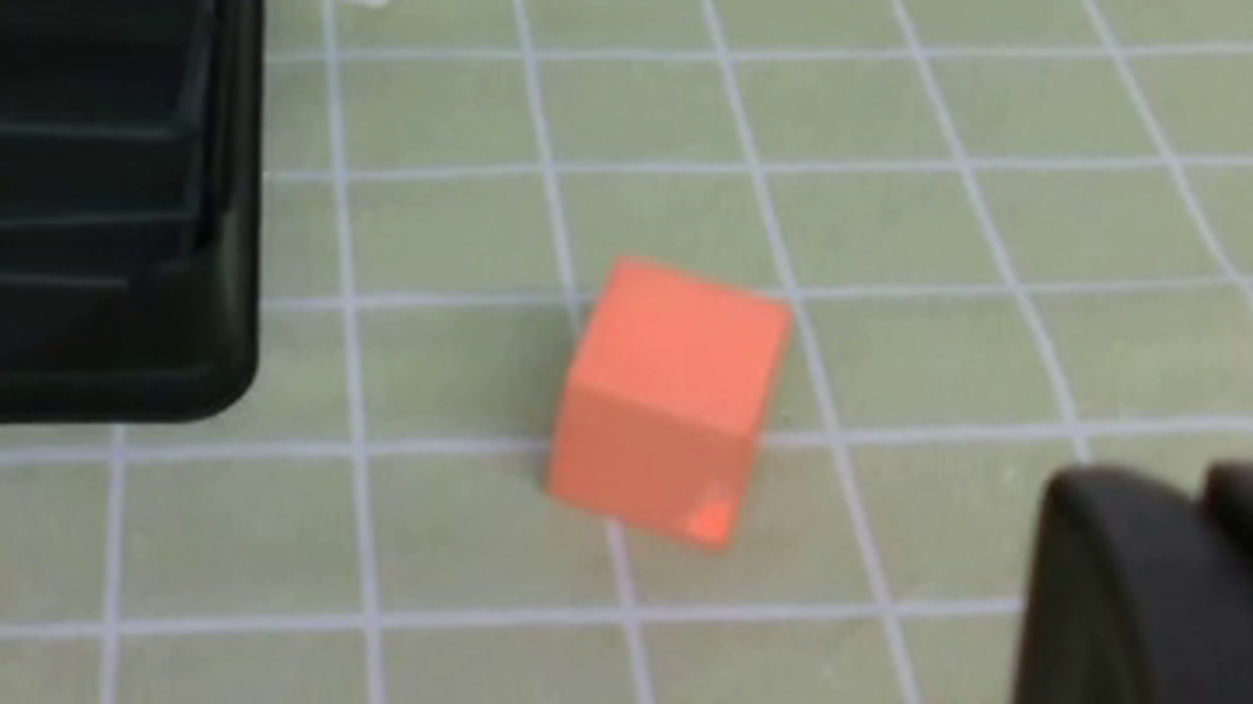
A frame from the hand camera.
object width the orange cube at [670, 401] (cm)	4
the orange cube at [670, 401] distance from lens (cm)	38
